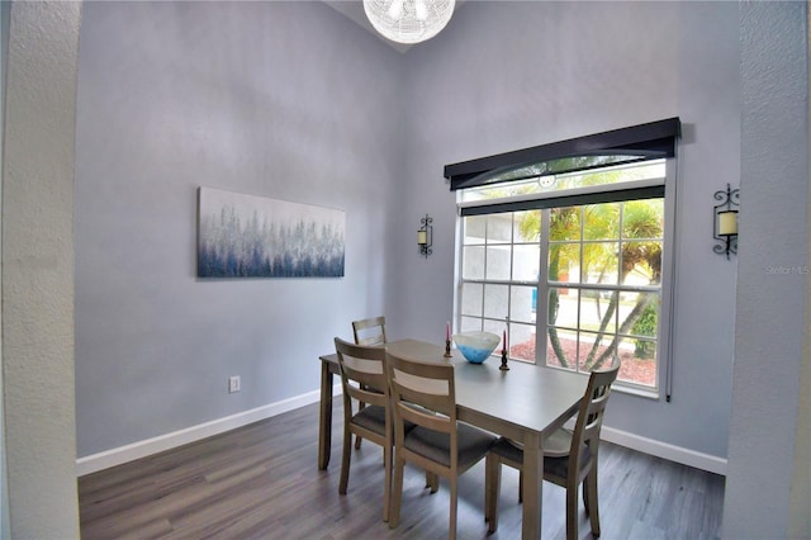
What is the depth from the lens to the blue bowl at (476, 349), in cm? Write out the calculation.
Opposite edges: (453, 340), (500, 340)
Actual span parallel to the image plane ≈ 29.7 cm
Span in pixels = 500 − 453 = 47 px
Focal length ≈ 350 px
Distance from the camera = focal length × actual span / span in pixels = 350 × 29.7 / 47 = 221.2 cm
